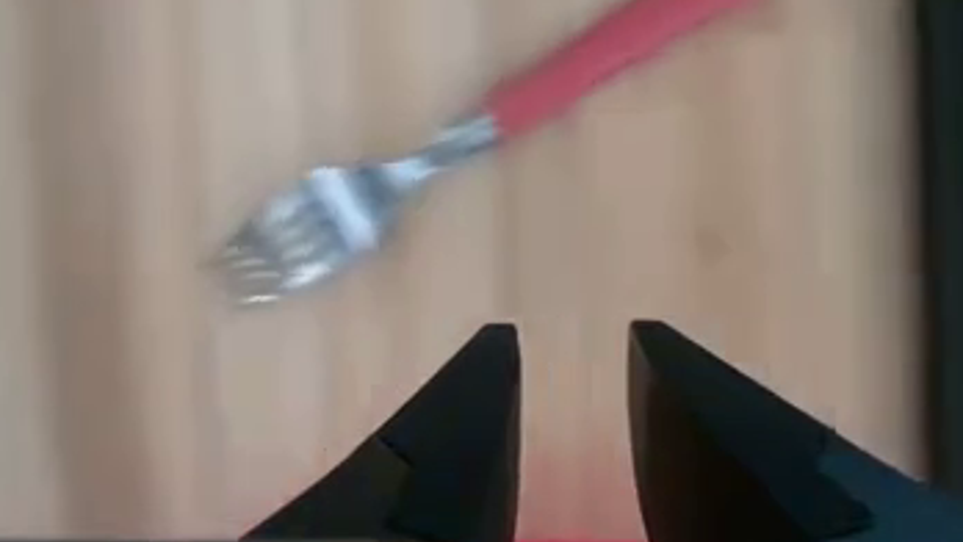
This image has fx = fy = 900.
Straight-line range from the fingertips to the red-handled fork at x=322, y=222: 16.5 cm.
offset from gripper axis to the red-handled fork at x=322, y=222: Left by 6.2 cm and down by 4.2 cm.
